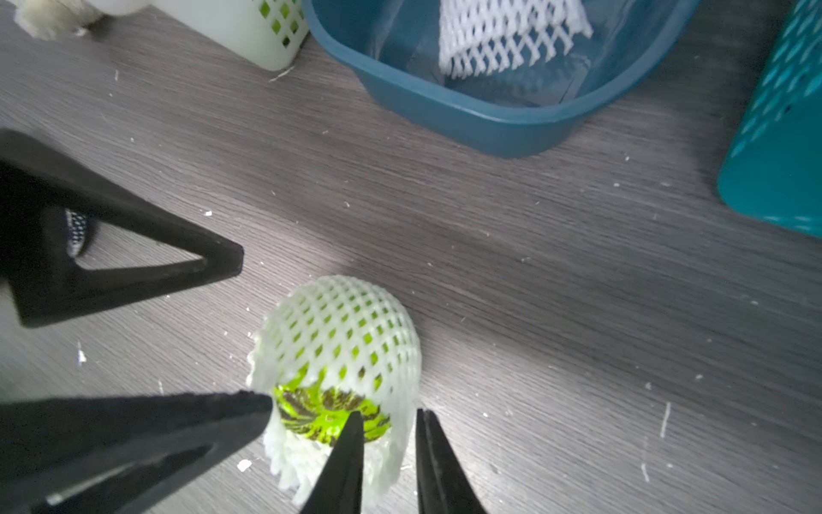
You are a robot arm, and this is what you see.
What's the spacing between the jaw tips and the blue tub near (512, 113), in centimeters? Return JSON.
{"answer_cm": 11.1}
